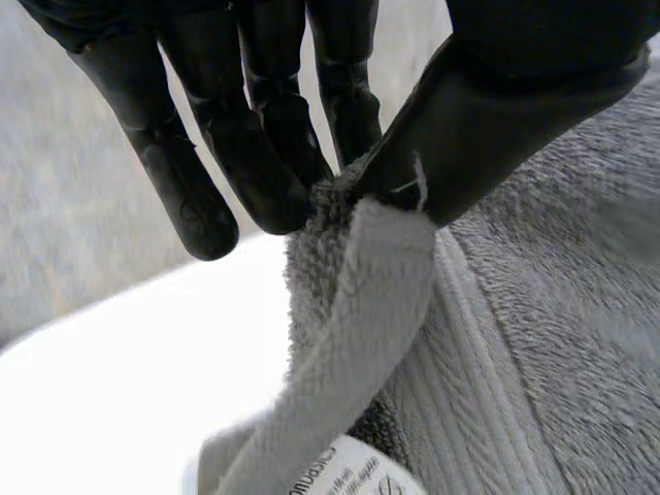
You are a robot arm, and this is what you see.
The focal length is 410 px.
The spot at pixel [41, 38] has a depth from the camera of 447 mm.
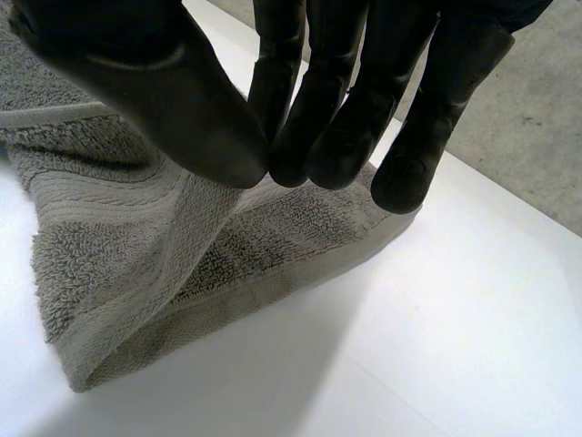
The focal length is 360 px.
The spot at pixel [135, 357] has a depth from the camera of 140 mm.
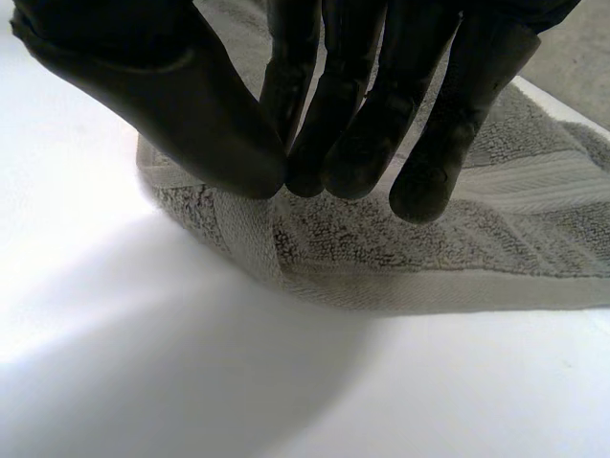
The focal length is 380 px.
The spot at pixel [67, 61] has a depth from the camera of 53 mm.
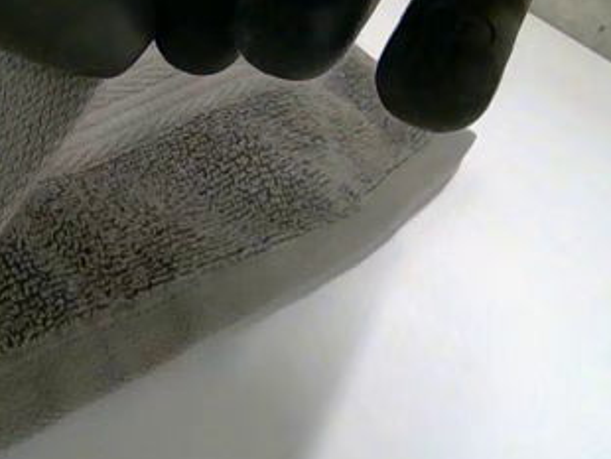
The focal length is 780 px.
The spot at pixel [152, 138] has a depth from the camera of 233 mm.
